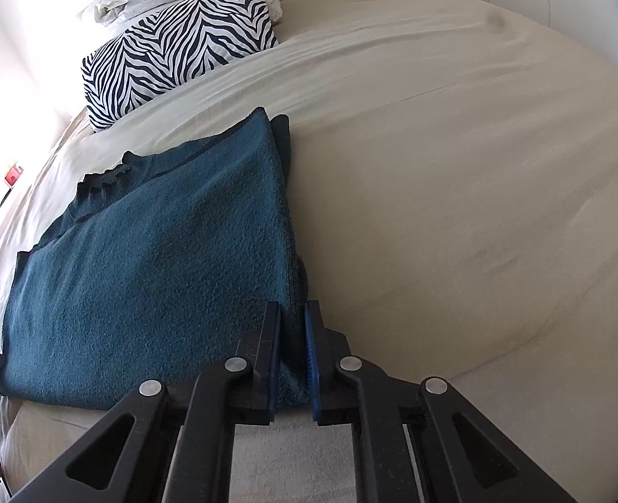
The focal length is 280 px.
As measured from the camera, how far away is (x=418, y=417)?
6.5cm

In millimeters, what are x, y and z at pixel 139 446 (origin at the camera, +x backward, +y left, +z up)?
(-42, 37, -45)

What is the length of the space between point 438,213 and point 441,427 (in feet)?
0.483

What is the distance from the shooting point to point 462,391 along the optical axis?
114 mm

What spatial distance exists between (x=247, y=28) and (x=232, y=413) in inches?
28.78

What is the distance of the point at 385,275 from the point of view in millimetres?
160

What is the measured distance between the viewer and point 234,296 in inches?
6.15

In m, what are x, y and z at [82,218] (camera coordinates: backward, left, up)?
(-0.281, 0.307, 0.041)

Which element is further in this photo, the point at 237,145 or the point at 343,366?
the point at 237,145

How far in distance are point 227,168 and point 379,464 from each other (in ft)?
0.772

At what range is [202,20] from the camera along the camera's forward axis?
481mm

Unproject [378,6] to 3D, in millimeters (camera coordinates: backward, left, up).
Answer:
(-523, -206, 669)

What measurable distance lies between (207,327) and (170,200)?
0.139m

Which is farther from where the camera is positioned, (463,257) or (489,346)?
(463,257)

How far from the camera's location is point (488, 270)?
0.141m

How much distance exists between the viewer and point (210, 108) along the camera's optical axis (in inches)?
14.00

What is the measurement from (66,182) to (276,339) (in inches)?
25.35

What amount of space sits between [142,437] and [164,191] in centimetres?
24.8

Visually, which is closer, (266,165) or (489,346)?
(489,346)

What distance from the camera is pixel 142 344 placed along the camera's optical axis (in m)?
0.155

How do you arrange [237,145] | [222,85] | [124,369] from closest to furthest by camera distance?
[124,369] → [237,145] → [222,85]

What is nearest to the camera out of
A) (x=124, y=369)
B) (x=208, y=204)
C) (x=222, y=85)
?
(x=124, y=369)

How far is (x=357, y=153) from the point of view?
0.221 meters
